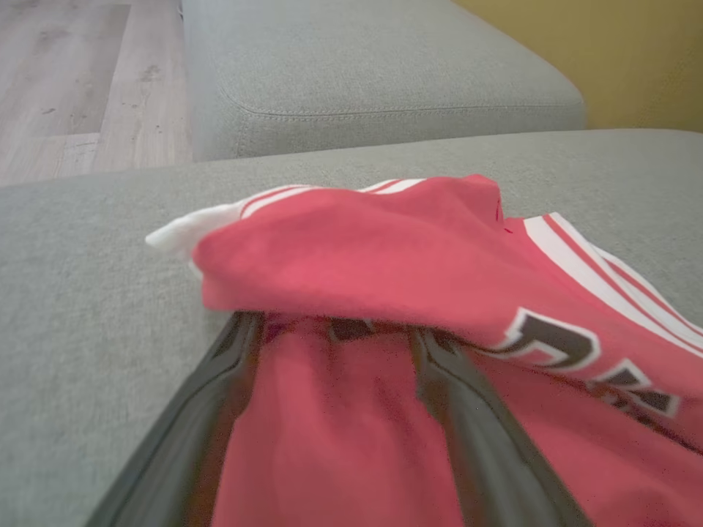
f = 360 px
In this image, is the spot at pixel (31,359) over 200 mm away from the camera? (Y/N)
N
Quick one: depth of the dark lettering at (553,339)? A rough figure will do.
94 mm
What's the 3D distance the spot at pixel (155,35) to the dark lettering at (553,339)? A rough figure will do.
1817 mm
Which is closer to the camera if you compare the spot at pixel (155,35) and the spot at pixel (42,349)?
the spot at pixel (42,349)
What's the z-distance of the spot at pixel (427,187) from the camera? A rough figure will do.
146 mm
